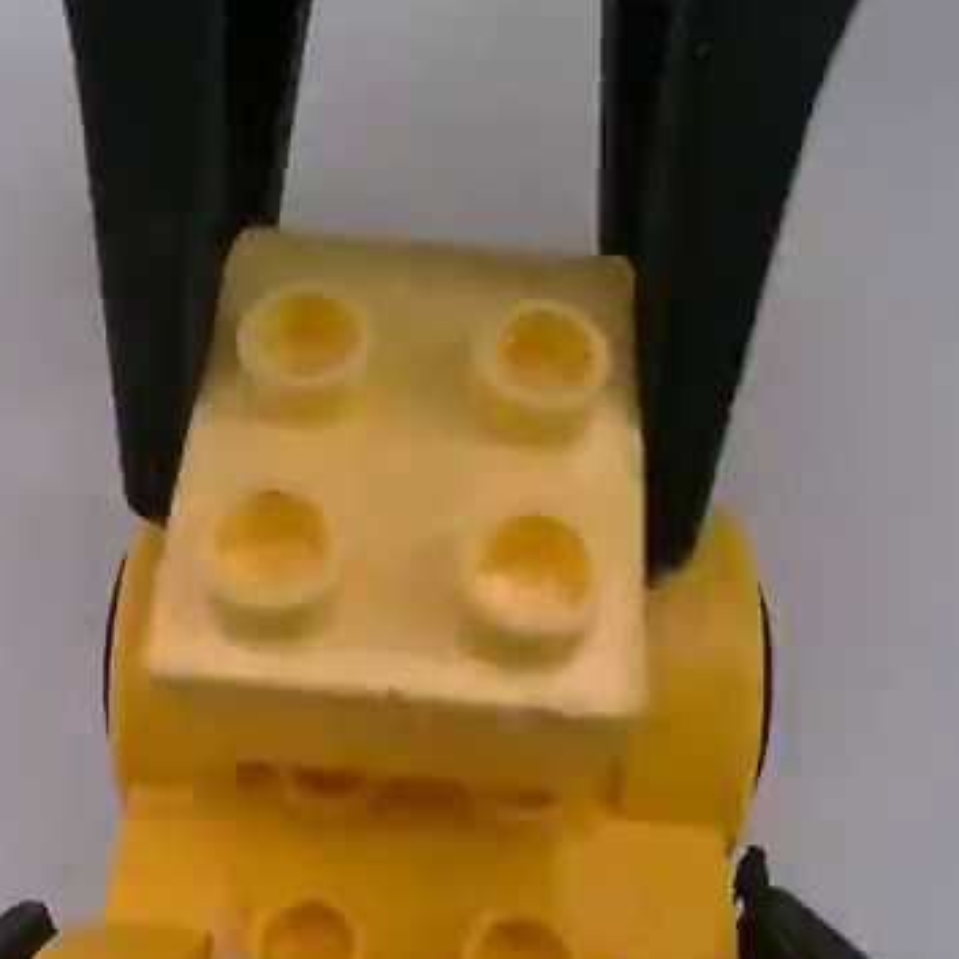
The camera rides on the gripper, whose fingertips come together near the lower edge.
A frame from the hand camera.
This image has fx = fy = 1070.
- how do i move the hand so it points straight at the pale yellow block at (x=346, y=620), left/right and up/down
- 0.1 inches to the left; 1.5 inches up
